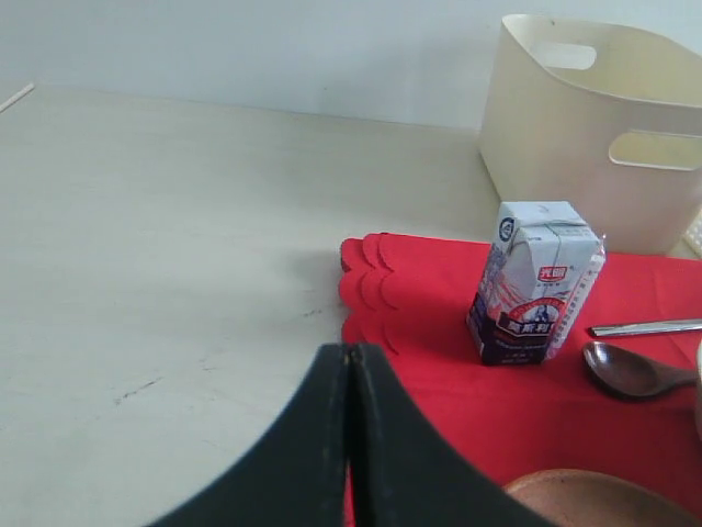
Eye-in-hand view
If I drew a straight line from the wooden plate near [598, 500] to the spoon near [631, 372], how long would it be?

Roughly 104 mm

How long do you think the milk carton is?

Roughly 107 mm

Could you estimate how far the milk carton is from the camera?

Roughly 303 mm

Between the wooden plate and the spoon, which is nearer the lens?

The wooden plate

